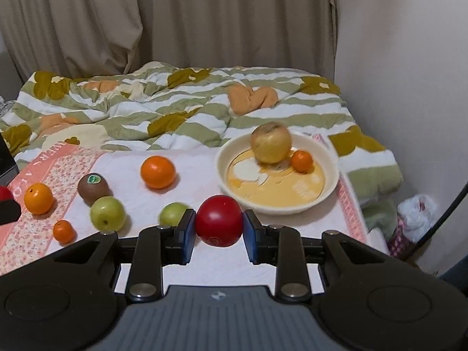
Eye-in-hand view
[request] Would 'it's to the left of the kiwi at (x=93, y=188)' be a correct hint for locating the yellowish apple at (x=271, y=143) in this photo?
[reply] no
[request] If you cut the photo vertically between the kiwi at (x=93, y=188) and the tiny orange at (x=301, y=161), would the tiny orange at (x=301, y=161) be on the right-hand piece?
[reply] yes
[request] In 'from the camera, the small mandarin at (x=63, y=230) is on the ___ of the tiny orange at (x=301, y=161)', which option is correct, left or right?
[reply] left
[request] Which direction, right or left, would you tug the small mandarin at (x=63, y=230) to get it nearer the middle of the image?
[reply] right
